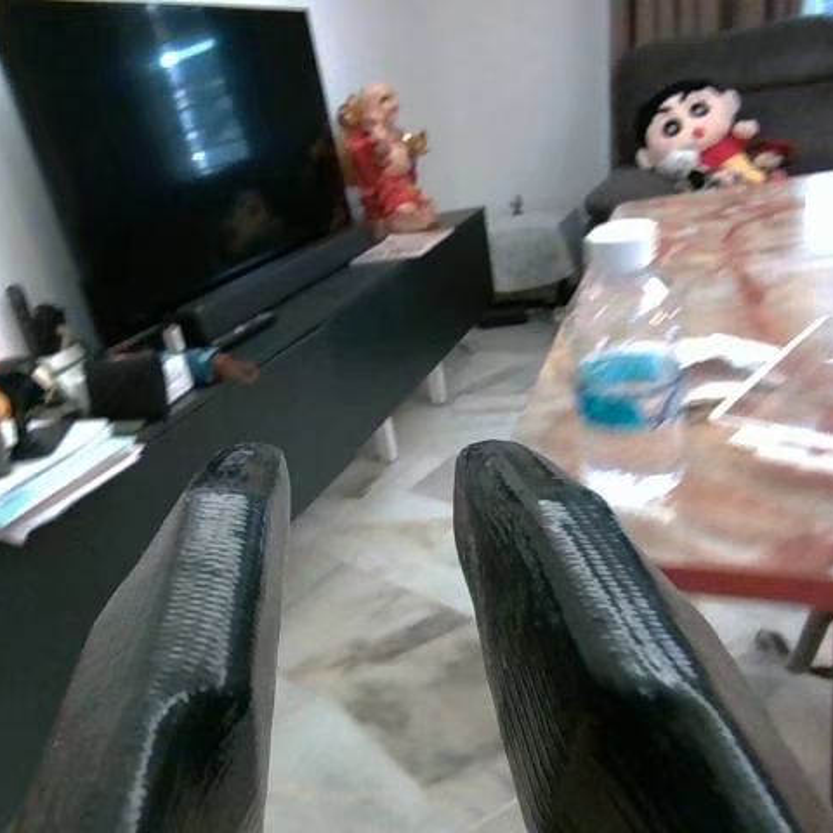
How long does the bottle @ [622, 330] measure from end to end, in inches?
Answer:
5.4 in
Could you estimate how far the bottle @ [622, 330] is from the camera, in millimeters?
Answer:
321 mm
